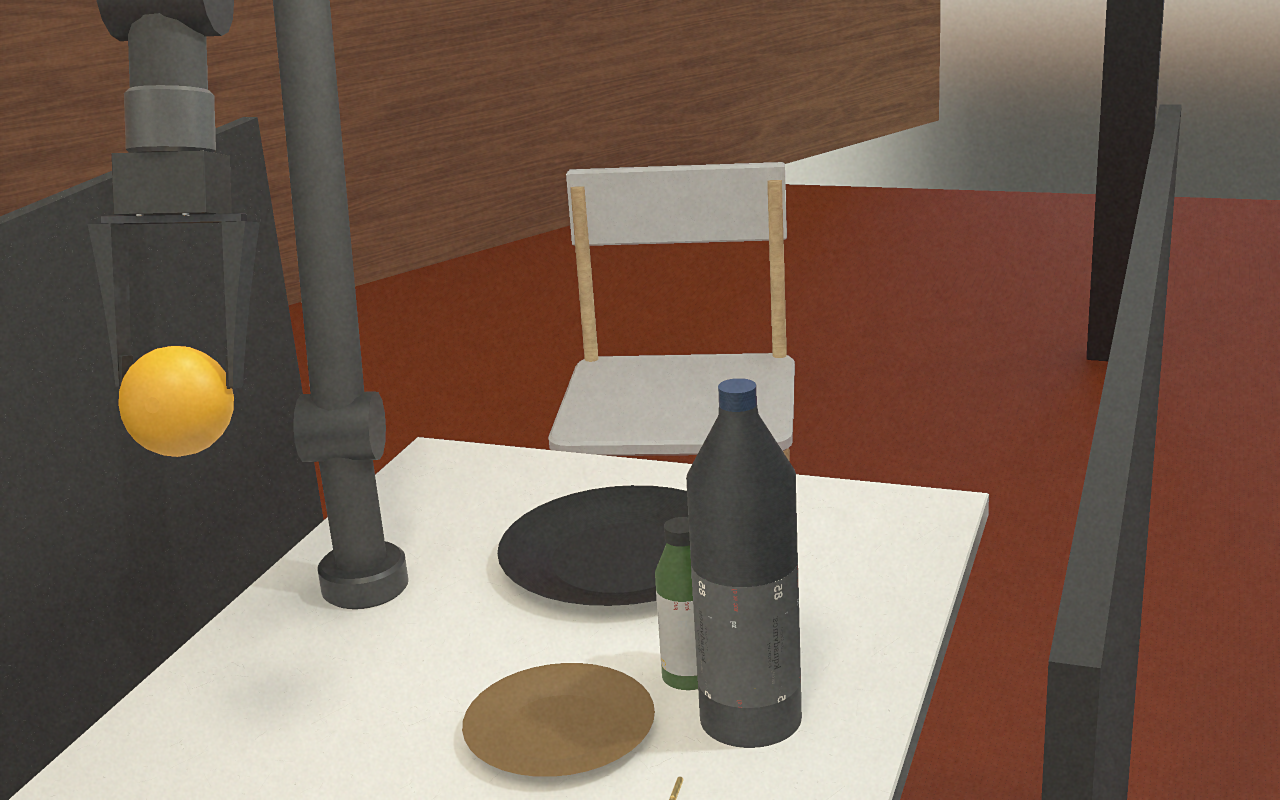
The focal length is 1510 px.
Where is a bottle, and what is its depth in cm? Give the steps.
Location: (745, 577)
Edge pixels: (691, 564), (797, 561)
Apparent size = sqrt((797 - 691)^2 + (564 - 561)^2) = 106 px
Real size: about 8.5 cm
Depth = focal length * real size / apparent size = 1510 * 8.5 / 106 = 121.1 cm
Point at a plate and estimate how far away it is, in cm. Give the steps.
Location: (558, 719)
Edge pixels: (462, 729), (654, 710)
Apparent size = sqrt((654 - 462)^2 + (729 - 710)^2) = 193 px
Real size: about 16.5 cm
Depth = focal length * real size / apparent size = 1510 * 16.5 / 193 = 129.1 cm
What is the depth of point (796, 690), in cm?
127.0
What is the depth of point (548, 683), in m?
1.36
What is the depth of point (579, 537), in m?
1.62
